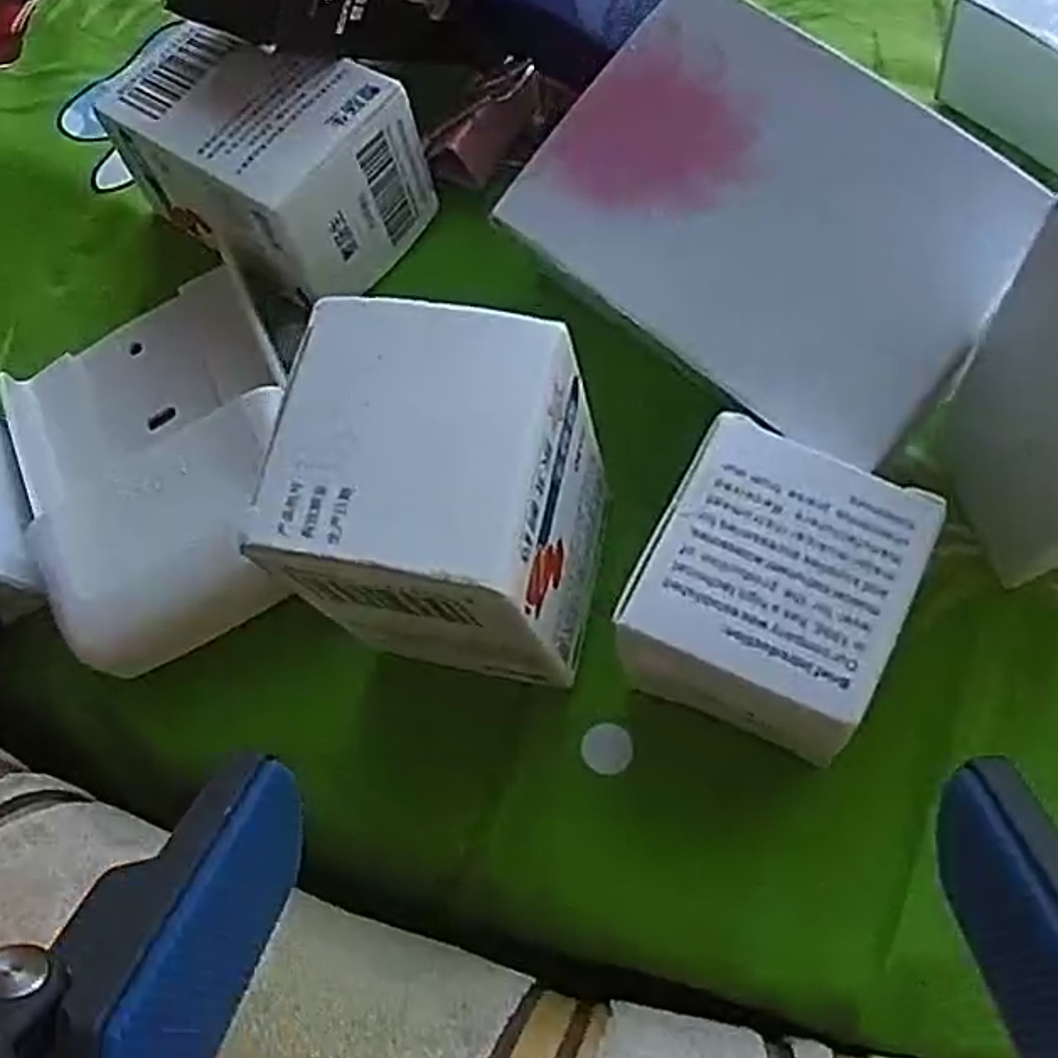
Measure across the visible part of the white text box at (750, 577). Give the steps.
True size ≈ 4.1 cm
Edge pixels: (652, 536), (897, 640)
Size in pixels = √((897 - 652)² + (640 - 536)²) = 266 px
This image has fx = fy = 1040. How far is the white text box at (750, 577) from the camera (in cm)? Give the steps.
Distance from the camera = focal length × true size / size in pixels = 1040 × 4.1 / 266 = 16.0 cm
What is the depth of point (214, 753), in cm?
19.2
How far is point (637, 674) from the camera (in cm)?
18.1
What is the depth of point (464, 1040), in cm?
14.6
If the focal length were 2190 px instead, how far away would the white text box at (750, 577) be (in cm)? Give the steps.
Distance from the camera = focal length × true size / size in pixels = 2190 × 4.1 / 266 = 33.8 cm
